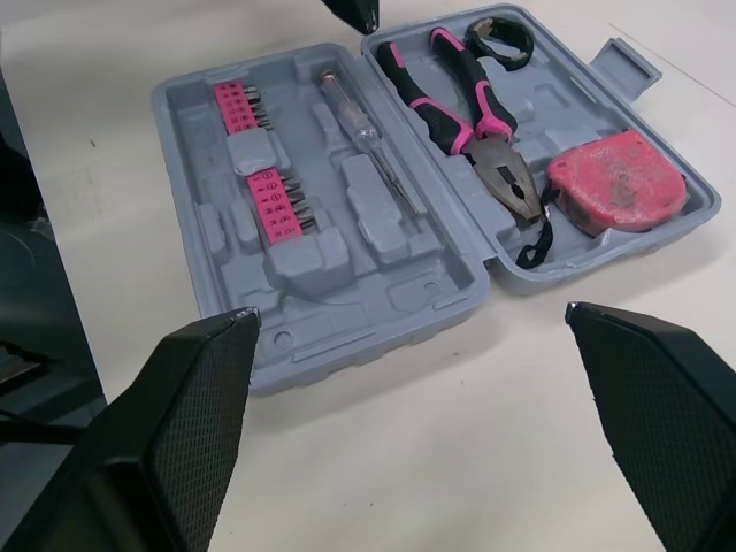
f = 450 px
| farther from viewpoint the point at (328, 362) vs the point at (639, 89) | The point at (639, 89). |
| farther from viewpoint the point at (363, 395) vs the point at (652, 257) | The point at (652, 257). |
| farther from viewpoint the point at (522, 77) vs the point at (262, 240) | The point at (522, 77). |
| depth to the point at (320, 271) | 200 millimeters. |
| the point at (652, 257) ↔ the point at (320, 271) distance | 166 millimeters. |
